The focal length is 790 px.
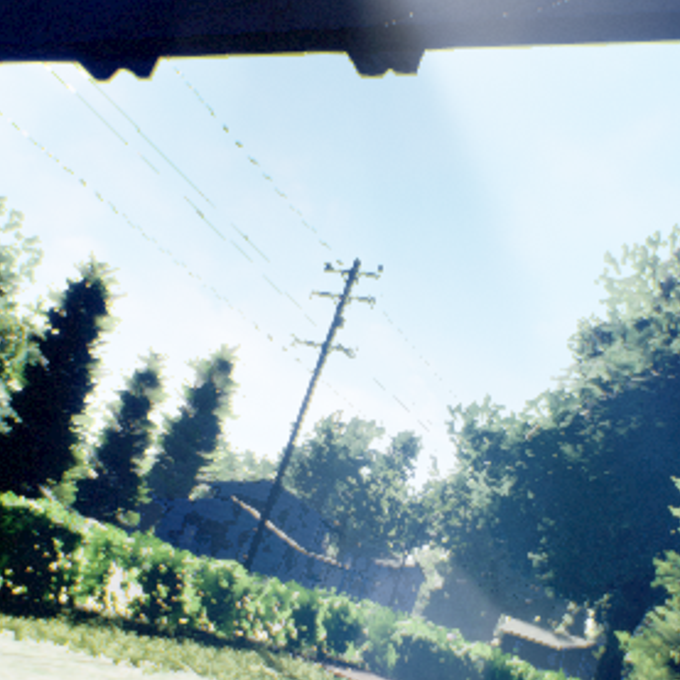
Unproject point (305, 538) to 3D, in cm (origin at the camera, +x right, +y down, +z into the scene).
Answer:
(-302, 1918, 7240)

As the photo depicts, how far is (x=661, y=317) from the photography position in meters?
36.3

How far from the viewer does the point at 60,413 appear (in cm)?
4598

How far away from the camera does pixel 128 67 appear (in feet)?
7.22

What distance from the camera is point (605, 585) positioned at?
36.8m

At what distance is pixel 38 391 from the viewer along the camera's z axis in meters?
45.5

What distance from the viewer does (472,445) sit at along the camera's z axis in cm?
4003

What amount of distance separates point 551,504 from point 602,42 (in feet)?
130

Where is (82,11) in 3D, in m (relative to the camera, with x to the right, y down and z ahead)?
(-0.50, -0.64, 1.75)

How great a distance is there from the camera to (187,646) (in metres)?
15.5

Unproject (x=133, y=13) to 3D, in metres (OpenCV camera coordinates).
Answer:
(-0.38, -0.60, 1.66)

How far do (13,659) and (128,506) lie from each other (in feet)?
183

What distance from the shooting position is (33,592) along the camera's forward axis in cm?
1474

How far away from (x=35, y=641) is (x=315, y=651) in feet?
47.9

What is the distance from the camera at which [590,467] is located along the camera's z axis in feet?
116
